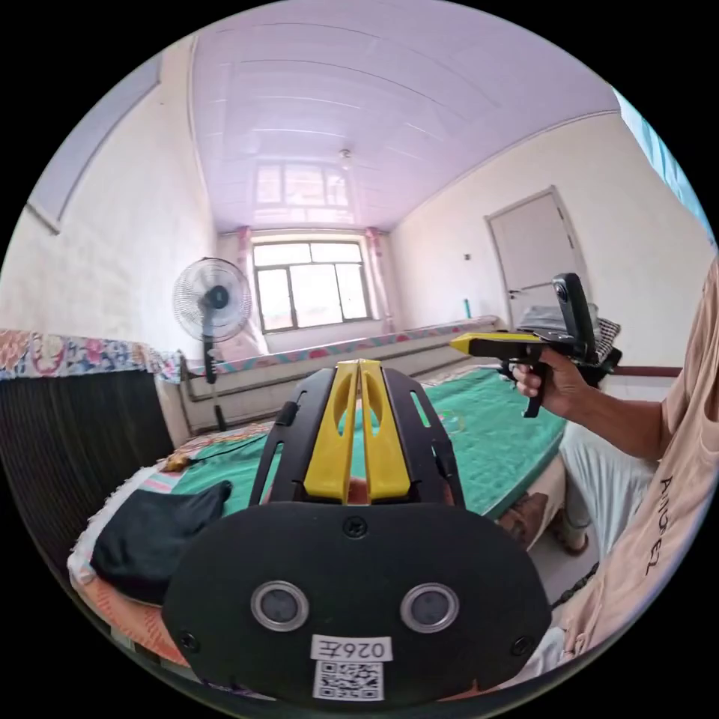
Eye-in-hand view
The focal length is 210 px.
Distance from camera: which is greater, the surface at (455, 199) or the surface at (287, 284)?
Answer:
The surface at (287, 284).
Depth estimate for the surface at (373, 317), please. (Unit: metres)
Answer:
4.90 m.
By how much does the camera's distance to the surface at (334, 264) exceed its distance to the surface at (456, 300)? (Unit: metres)
Answer:
0.93 m.
How far off is the surface at (246, 408) from whoever took this picture? (Unit: metres)
Answer:
1.69 m.
